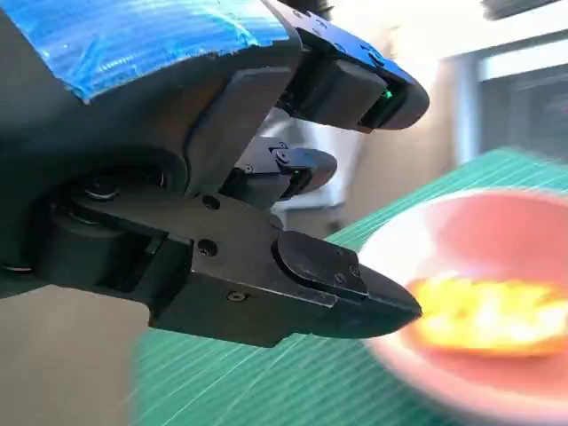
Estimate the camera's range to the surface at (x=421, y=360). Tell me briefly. The depth is 215 millimetres.
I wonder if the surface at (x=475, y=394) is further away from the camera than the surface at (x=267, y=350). No
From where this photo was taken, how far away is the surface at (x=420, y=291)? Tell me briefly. About 302 millimetres from the camera.
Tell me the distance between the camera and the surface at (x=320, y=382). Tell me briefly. I'd estimate 321 millimetres.
